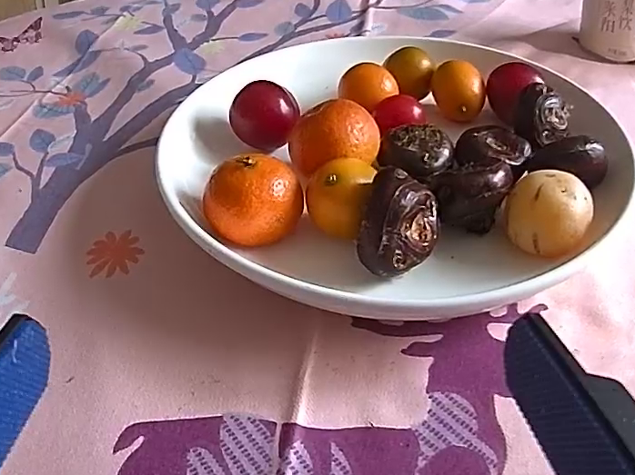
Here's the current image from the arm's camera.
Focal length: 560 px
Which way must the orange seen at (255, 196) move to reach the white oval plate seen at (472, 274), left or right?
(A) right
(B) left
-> (A)
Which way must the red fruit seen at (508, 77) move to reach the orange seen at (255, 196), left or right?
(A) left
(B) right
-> (A)
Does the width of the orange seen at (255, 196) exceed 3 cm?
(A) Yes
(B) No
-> (A)
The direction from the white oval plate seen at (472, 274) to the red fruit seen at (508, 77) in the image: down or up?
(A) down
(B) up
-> (B)
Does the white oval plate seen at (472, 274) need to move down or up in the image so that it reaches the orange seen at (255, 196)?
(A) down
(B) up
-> (B)
